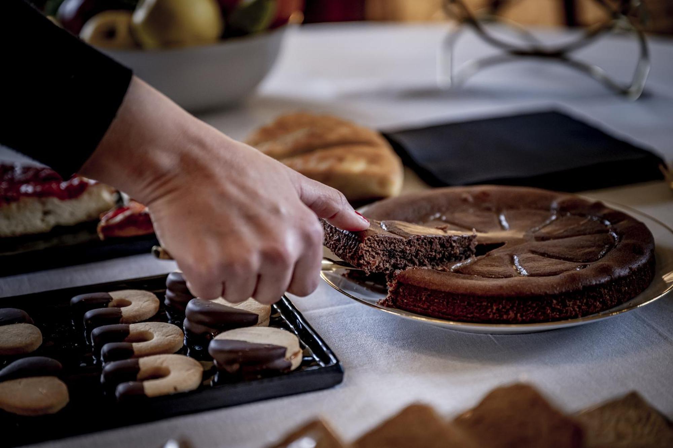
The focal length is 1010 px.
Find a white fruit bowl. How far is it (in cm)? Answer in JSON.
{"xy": [206, 68], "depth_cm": 111.8}
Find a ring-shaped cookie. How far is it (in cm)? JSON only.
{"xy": [152, 376], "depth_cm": 64.5}
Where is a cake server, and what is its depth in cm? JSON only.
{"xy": [323, 264], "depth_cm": 75.6}
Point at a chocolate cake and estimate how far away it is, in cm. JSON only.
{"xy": [520, 255], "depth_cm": 73.2}
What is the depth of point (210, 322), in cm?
68.3
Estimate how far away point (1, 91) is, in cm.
62.4
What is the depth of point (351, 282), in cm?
73.8
